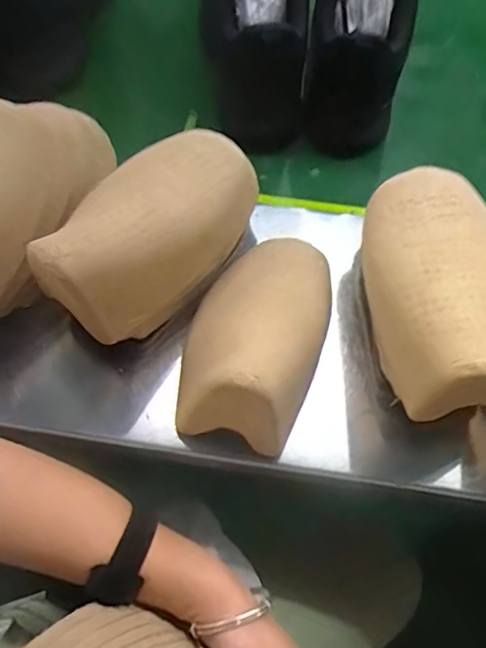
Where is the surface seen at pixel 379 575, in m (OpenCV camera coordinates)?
(0.145, 0.267, 0.562)

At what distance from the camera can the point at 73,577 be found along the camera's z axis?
35.8 cm

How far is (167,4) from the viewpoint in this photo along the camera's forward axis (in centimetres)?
78.0

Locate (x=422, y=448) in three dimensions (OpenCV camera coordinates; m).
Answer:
(0.159, 0.111, 0.470)

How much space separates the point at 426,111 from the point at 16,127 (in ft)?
1.438

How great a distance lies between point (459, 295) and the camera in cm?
33.5

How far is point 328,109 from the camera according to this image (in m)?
0.535

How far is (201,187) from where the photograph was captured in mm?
385

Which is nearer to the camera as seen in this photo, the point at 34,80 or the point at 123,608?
the point at 123,608

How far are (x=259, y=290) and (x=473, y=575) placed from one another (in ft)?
3.014

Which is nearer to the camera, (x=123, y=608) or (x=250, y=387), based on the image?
(x=250, y=387)

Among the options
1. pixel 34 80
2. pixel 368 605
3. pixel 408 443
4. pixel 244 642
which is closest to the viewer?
pixel 244 642

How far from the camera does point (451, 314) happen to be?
0.325 m

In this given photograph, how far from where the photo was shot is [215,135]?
390 millimetres

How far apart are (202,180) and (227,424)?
0.174m

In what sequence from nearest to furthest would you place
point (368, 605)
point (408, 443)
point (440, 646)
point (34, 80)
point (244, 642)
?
point (244, 642)
point (408, 443)
point (368, 605)
point (34, 80)
point (440, 646)

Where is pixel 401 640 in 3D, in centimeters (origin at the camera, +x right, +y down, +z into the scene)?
(30.3, 60.3, 100.6)

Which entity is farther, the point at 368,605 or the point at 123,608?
the point at 368,605

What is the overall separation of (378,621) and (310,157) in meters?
0.496

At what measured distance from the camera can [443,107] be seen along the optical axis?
60.6 cm

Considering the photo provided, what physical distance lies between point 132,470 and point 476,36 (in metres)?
0.641

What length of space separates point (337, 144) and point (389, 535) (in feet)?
1.360

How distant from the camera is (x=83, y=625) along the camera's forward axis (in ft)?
1.122
